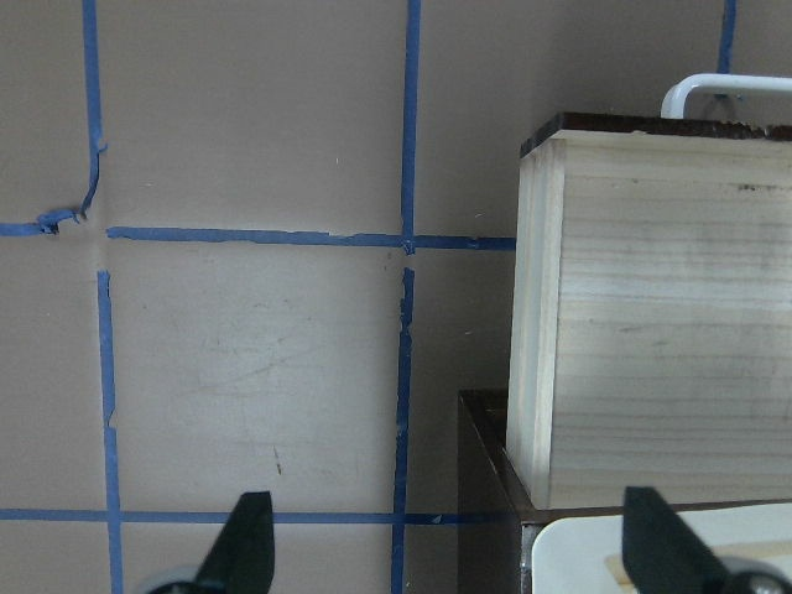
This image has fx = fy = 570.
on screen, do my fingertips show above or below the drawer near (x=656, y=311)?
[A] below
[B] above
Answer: [A]
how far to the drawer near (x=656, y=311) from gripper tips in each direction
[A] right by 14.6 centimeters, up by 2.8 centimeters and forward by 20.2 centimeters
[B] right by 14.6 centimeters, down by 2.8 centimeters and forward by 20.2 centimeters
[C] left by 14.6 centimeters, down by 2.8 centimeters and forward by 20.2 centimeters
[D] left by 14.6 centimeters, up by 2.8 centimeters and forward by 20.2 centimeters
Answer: [A]
